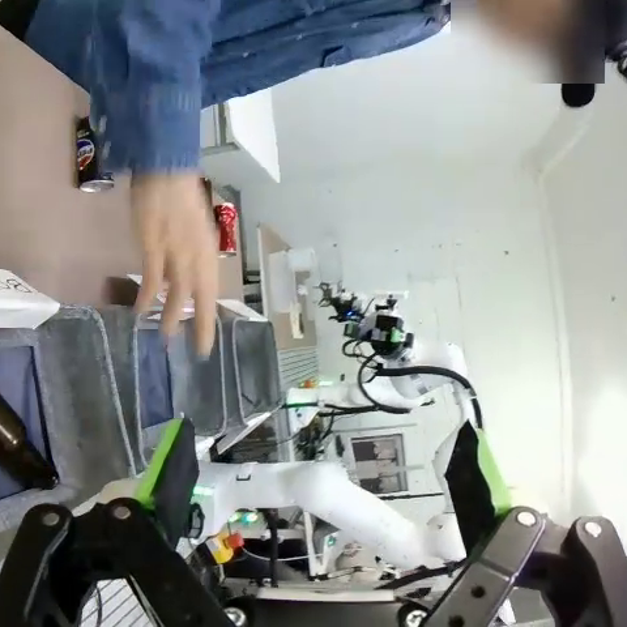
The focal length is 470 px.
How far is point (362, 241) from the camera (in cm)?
365.0
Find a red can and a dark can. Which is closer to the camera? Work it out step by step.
Red can: pixel (226, 214), depth: about 112.9 cm
Dark can: pixel (93, 179), depth: about 62.3 cm
Compare the depths: 62.3 < 112.9
Answer: dark can
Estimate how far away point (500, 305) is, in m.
3.310
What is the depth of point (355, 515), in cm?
96.1
